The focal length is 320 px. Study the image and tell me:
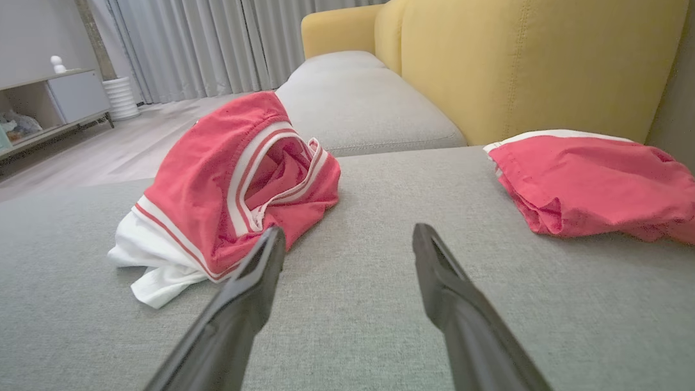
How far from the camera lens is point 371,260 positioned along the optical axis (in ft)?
0.822

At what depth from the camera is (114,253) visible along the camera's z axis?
26.8 centimetres

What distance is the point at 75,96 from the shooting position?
2421 mm

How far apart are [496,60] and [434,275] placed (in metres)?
0.616

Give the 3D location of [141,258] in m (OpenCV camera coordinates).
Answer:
(-0.175, 0.053, 0.261)

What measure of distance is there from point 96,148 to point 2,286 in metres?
2.519

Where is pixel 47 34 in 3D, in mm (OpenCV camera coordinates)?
(-2551, -1375, 2589)

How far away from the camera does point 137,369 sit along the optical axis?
19.1cm

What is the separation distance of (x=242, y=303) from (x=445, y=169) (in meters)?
0.357

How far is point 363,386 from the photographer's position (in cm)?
17.2

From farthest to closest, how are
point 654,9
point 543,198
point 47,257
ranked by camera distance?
point 654,9
point 47,257
point 543,198

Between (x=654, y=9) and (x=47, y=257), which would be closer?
(x=47, y=257)

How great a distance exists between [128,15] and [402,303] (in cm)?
448.2

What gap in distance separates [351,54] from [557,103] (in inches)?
76.21

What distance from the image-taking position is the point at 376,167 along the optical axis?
1.378 feet

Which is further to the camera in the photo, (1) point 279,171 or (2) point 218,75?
(2) point 218,75

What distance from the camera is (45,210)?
0.417m

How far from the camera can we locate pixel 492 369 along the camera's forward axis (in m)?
0.060

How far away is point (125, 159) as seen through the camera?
1.914m

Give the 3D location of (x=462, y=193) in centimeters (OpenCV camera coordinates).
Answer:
(12.1, -0.2, 33.4)

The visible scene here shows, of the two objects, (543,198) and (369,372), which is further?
(543,198)

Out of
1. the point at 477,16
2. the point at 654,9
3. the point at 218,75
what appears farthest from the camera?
the point at 218,75

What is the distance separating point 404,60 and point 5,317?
5.027 feet
